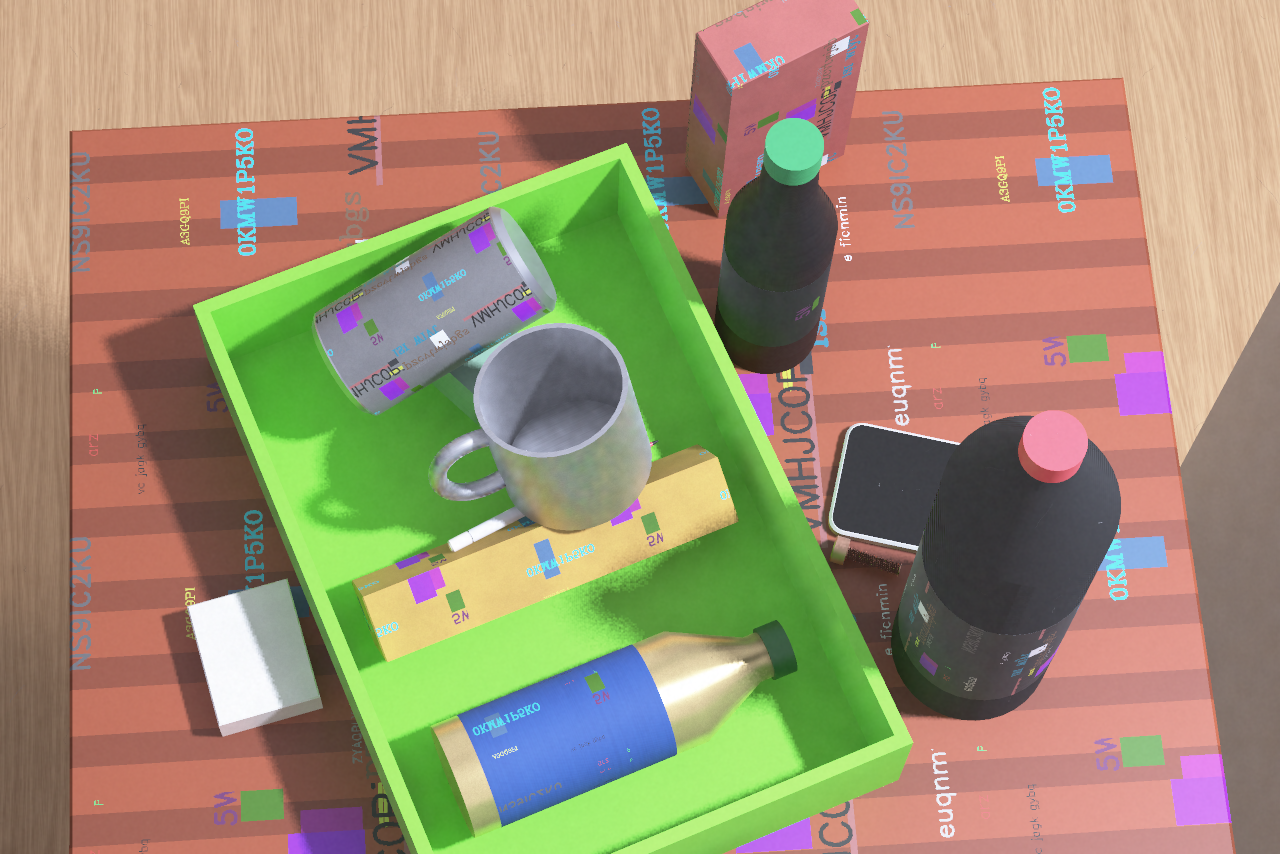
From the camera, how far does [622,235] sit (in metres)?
1.748

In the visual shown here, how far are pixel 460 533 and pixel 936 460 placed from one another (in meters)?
0.272

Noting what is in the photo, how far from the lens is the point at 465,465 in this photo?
66.64 inches

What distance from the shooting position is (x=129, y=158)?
1.762 meters

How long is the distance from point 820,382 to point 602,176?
0.565 feet

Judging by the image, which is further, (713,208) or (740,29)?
(713,208)

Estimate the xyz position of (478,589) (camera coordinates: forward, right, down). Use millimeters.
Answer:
(1619, -87, 88)

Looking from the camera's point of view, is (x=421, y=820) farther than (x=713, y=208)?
No

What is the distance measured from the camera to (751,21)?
1624 millimetres

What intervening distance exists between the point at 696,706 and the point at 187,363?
1.205 ft

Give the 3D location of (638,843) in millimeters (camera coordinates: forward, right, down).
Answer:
(1541, -1, 215)

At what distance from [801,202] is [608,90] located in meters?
1.279

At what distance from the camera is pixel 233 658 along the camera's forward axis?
5.339 ft

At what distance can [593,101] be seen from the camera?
280.2cm

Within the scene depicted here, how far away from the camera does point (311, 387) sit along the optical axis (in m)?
1.708

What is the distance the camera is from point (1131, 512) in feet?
5.561

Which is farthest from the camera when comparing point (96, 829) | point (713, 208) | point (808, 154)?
point (713, 208)
